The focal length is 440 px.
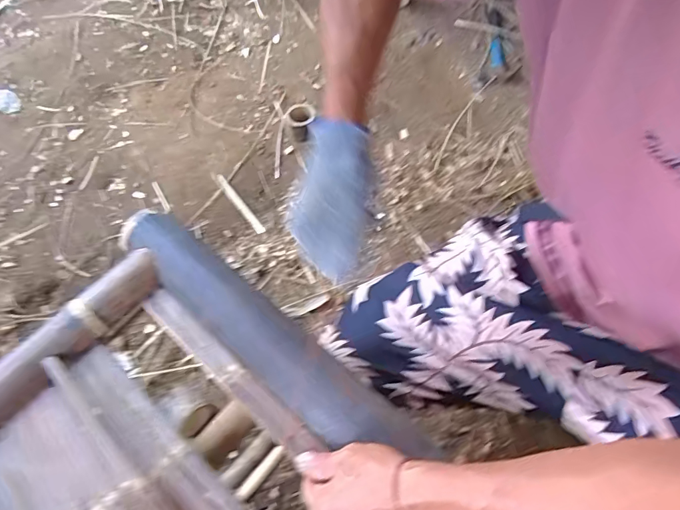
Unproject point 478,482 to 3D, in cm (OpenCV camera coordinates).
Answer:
(9.6, 15.8, 30.5)

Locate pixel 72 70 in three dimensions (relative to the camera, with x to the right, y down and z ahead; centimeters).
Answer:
(-70.8, -48.8, 116.2)

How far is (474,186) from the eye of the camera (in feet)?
3.032

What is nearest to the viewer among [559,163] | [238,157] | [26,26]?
[559,163]

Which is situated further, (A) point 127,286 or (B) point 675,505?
(A) point 127,286

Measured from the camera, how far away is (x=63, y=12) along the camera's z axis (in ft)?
4.312

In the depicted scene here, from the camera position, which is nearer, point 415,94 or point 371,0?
point 371,0

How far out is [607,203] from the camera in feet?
1.023

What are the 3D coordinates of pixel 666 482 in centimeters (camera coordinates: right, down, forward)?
(18.4, 12.8, 24.7)

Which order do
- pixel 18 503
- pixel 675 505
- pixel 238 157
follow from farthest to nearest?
pixel 238 157
pixel 18 503
pixel 675 505

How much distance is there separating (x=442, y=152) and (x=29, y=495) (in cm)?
89.0

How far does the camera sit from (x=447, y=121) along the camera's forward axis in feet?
3.316

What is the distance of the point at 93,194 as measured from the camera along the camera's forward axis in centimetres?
97.0

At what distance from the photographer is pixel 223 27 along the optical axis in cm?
120.4

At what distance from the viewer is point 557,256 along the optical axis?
1.705 feet

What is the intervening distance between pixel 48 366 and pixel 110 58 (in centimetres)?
100.9

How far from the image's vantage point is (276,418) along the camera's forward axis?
0.435m

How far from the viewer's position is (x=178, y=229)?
0.539 metres

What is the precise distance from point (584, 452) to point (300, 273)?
2.062 feet

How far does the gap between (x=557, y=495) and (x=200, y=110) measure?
1052 millimetres

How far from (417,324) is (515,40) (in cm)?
92.1

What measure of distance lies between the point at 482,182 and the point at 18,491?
87.9cm

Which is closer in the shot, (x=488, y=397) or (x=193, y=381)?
(x=488, y=397)
